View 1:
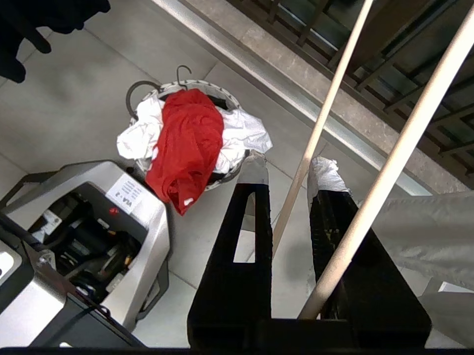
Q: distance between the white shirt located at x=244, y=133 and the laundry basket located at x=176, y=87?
Approximately 279 mm
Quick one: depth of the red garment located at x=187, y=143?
Approximately 1024 mm
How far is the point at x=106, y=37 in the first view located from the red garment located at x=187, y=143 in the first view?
Approximately 767 mm
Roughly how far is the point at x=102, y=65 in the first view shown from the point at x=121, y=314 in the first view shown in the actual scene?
Approximately 1015 mm
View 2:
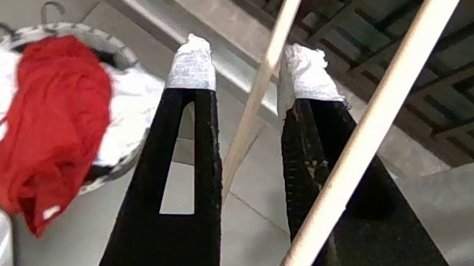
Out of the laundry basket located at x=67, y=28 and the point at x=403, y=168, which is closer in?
The laundry basket located at x=67, y=28
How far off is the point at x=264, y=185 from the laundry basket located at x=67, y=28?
Approximately 752 mm
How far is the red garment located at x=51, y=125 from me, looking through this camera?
Approximately 1003 mm
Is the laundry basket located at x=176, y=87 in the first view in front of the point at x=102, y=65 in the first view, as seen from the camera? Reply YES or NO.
YES
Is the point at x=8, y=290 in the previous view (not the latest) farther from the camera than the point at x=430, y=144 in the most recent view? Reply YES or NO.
NO
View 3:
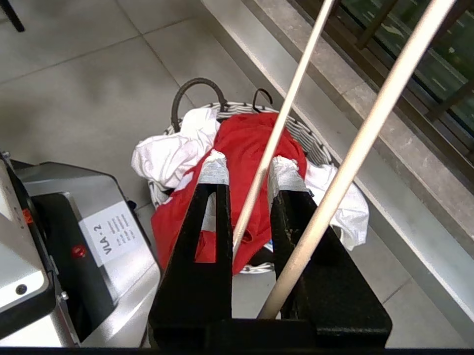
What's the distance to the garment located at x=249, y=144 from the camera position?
Approximately 616 mm
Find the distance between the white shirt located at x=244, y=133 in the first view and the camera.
Approximately 1069 mm
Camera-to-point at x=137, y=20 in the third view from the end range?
Approximately 1450 mm
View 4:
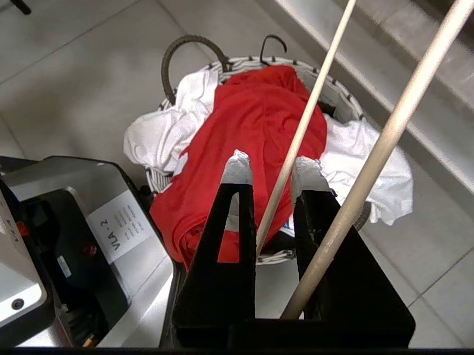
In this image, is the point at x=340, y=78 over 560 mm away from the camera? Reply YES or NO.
YES
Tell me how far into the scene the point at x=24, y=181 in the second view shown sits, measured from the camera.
Approximately 1020 mm
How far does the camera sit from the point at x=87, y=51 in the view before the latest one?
Approximately 1153 mm
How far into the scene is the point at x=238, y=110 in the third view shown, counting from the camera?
Approximately 750 mm
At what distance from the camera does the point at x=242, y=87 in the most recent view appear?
Approximately 507 mm
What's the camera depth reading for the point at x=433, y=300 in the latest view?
Approximately 788 mm
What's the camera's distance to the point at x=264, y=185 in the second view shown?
Approximately 1561 mm
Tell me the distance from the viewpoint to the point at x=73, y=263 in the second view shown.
Approximately 1337 mm
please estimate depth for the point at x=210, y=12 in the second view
Approximately 1294 mm
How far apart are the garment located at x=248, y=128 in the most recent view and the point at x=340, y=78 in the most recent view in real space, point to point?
Approximately 555 mm
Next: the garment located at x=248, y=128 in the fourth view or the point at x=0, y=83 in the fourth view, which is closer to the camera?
The garment located at x=248, y=128 in the fourth view
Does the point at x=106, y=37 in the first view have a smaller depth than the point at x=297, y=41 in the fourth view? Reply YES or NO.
NO
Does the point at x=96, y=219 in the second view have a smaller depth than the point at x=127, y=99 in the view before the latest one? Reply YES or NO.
NO
